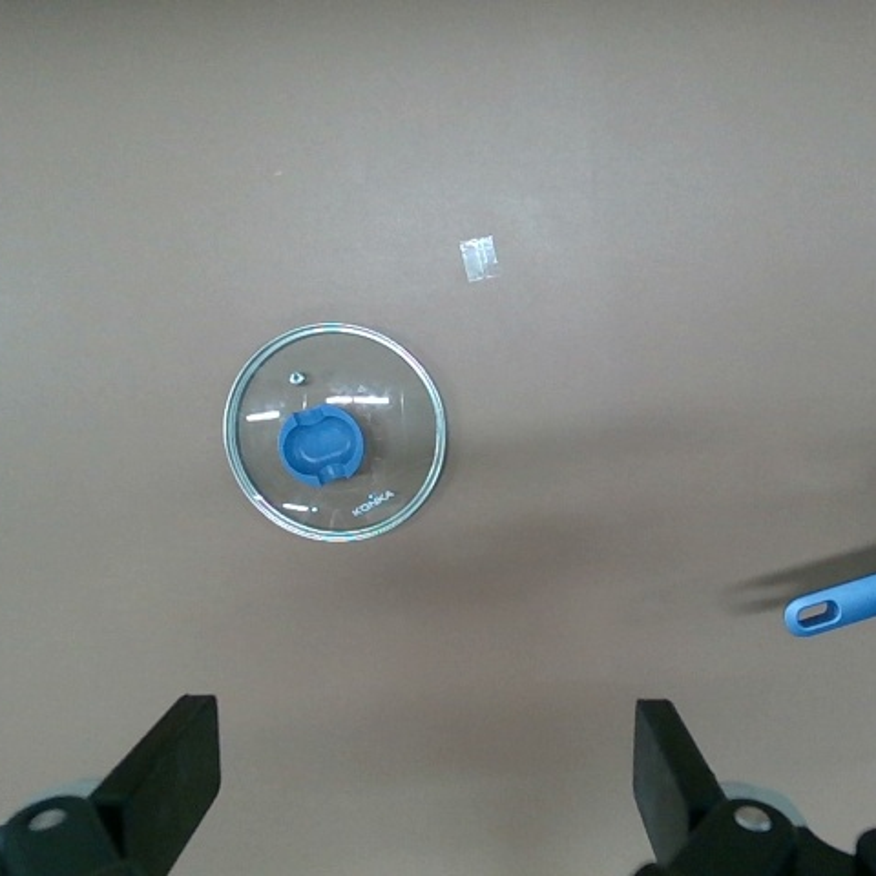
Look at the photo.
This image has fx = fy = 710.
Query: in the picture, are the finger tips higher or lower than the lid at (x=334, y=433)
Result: In the picture, the finger tips appear lower than the lid at (x=334, y=433).
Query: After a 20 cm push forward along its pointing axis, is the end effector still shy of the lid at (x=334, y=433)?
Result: Yes
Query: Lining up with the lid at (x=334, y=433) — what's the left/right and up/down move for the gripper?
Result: Jog 9 cm left and 4 cm up.
